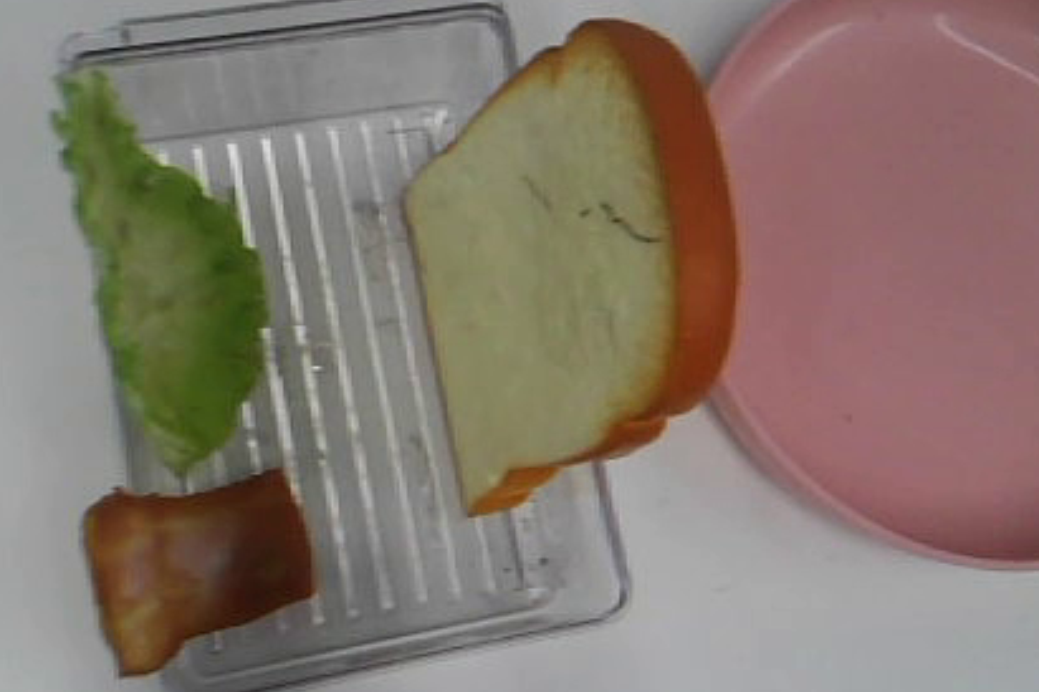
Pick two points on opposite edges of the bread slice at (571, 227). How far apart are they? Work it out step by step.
Physical span ≈ 10.4 cm
Opposite edges: (538, 57), (617, 454)
Apparent span = √((617 - 538)² + (454 - 57)²) = 405 px
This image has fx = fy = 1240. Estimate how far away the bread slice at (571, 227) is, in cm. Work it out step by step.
Distance = focal length · physical span / apparent span = 1240 · 10.4 / 405 = 31.8 cm
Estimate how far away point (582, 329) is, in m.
0.314
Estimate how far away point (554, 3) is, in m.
0.437
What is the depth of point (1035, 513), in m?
0.414
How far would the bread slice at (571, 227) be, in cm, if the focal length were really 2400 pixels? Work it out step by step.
Distance = focal length · physical span / apparent span = 2400 · 10.4 / 405 = 61.6 cm
